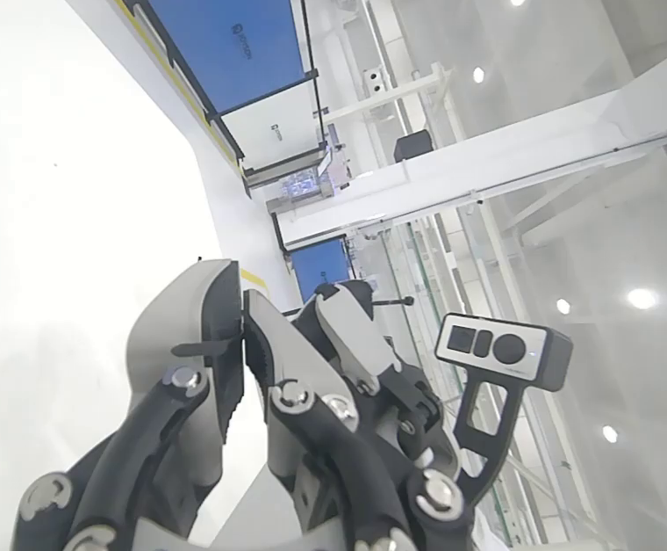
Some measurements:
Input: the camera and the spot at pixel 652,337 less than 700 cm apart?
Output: yes
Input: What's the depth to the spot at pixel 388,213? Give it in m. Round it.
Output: 3.35
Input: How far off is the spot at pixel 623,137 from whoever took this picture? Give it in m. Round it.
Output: 3.10
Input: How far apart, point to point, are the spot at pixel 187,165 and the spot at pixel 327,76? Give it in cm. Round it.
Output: 385
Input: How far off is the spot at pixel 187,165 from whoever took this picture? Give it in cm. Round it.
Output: 60
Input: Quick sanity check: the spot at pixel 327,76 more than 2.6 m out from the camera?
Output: yes
